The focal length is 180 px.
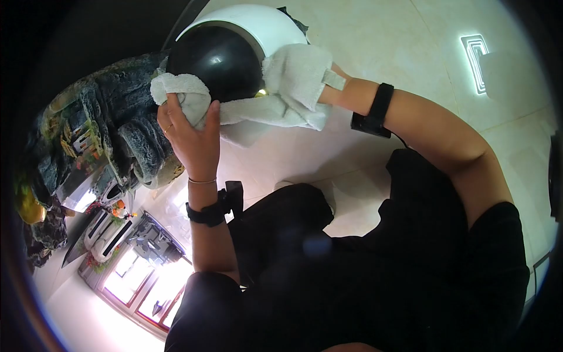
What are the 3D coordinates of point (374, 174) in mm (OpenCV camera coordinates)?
(289, -6, 557)

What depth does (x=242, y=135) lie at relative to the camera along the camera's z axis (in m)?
0.30

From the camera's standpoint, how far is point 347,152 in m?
0.55

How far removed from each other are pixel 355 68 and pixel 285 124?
0.899 feet

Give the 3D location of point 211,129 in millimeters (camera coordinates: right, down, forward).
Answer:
(-108, -66, 234)

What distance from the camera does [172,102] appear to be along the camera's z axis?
0.643 ft

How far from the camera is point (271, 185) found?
2.530ft

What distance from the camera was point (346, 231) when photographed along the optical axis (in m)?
0.76

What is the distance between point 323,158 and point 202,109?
451 mm

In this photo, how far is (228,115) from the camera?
245mm

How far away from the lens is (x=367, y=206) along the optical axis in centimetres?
64.2

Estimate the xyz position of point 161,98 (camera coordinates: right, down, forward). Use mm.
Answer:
(-184, -113, 196)

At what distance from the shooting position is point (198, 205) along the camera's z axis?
0.844 feet

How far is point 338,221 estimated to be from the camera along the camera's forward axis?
2.481 feet

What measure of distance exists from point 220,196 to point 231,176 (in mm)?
610
